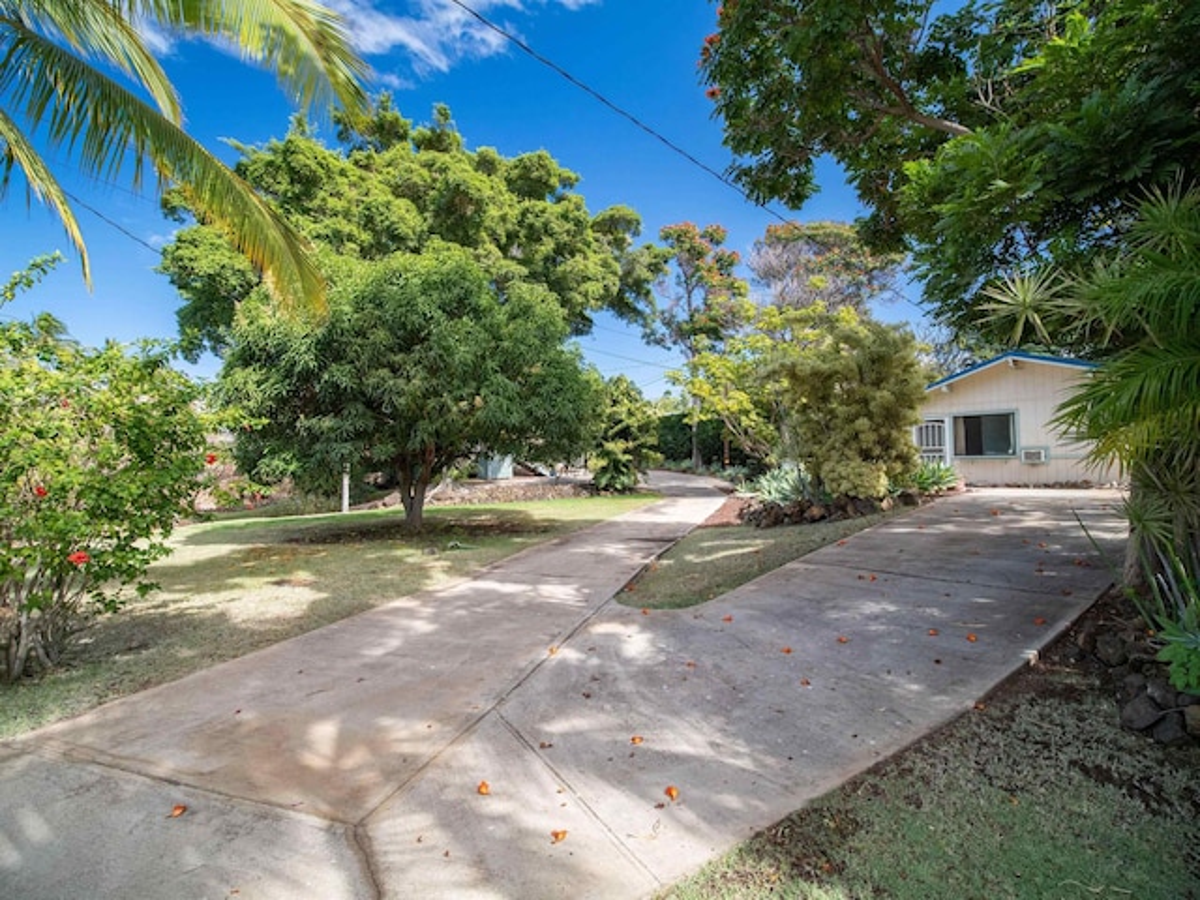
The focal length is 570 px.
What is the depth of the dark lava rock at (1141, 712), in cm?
289.5
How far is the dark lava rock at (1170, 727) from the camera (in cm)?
276.0
